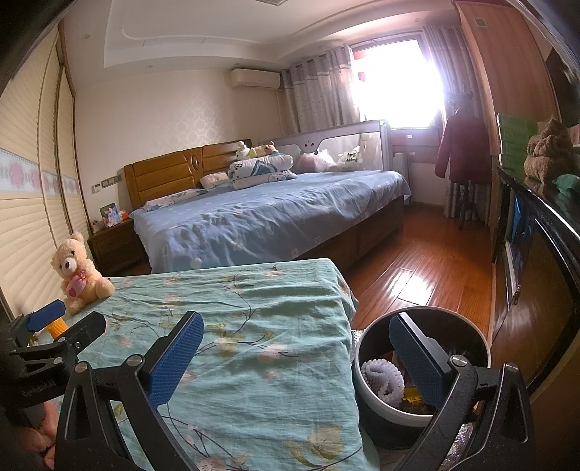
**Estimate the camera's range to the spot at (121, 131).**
167.4 centimeters

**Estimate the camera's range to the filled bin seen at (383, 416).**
18.7 centimeters

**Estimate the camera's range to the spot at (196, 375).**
24.2 centimeters

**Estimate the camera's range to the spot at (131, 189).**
187.7 centimeters

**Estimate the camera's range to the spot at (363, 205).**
119.8 centimeters

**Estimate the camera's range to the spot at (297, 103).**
283.6 centimeters

